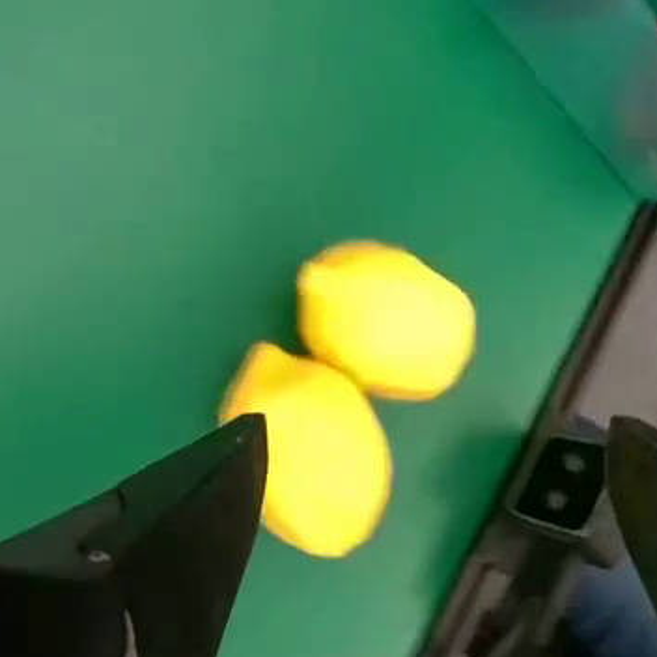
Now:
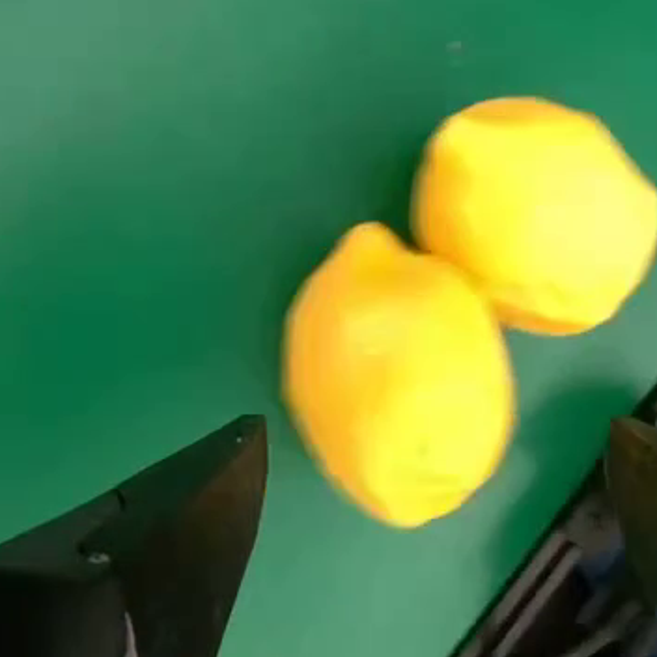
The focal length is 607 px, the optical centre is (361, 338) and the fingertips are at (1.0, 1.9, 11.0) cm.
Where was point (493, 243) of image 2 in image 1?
[347, 345]
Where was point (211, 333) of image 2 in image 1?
[162, 436]
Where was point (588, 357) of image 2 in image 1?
[477, 408]
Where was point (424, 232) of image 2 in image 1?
[306, 340]
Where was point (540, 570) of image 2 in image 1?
[469, 587]
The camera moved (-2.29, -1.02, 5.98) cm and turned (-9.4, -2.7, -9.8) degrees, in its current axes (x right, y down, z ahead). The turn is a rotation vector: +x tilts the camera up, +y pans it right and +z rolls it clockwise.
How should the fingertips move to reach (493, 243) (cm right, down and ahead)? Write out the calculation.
Same point in image 1: (347, 345)
Lens distortion: small
With the camera's turn undone = (347, 345) rotated by (9.4, 2.7, 9.8) degrees = (383, 245)
Parallax in x = 383 - 493 = -110 px
Pixels from centre = 383 - 361 = 22 px
Depth = (focal length · move right - pixels from centre · move ahead) / parallax = (607 · (-2.29) - 22 · 5.98) / (-110) = (-1390.03 - 131.56) / (-110) = -1521.59 / (-110) = 13.8 cm
Right of the camera = (x - centre x) · depth / focal length = (493 - 361) · 13.8 / 607 = 3.0 cm
Down from the camera = (y - centre y) · depth / focal length = (243 - 338) · 13.8 / 607 = -2.2 cm
From the fingertips = (right, down, depth) - fingertips = (3.0, -2.2, 13.8) - (1.0, 1.9, 11.0) = (2.0, -4.1, 2.8) cm
Between the fingers? no
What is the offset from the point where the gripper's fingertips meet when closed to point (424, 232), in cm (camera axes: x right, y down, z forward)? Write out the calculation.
Same point in image 1: (306, 340)
Lens distortion: small
With the camera's turn undone = (306, 340) rotated by (9.4, 2.7, 9.8) degrees = (343, 233)
Parallax in x = 343 - 424 = -81 px
Pixels from centre = 343 - 361 = -18 px
Depth = (focal length · move right - pixels from centre · move ahead) / parallax = (607 · (-2.29) - (-18) · 5.98) / (-81) = (-1390.03 - (-107.64)) / (-81) = -1282.39 / (-81) = 15.8 cm
Right of the camera = (x - centre x) · depth / focal length = (424 - 361) · 15.8 / 607 = 1.6 cm
Down from the camera = (y - centre y) · depth / focal length = (232 - 338) · 15.8 / 607 = -2.8 cm
From the fingertips = (right, down, depth) - fingertips = (1.6, -2.8, 15.8) - (1.0, 1.9, 11.0) = (0.6, -4.7, 4.8) cm
Between the fingers? no
